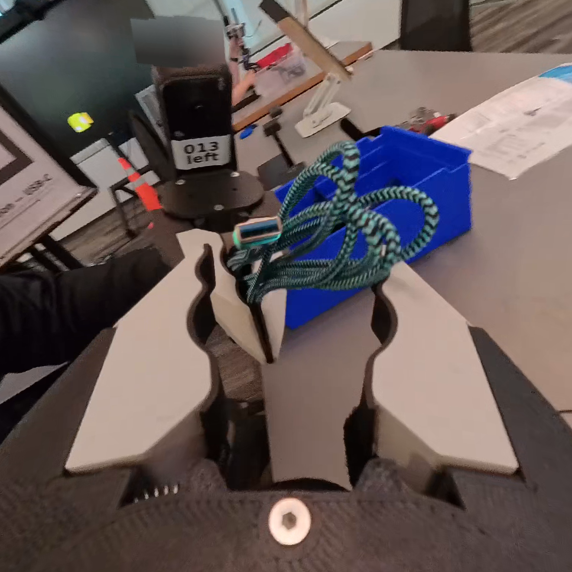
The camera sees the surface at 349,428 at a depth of 32.2 cm.
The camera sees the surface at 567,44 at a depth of 222.1 cm.
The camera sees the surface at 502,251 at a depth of 38.4 cm.
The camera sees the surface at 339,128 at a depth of 101.4 cm.
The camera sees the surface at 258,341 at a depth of 17.8 cm.
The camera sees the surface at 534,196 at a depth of 42.0 cm.
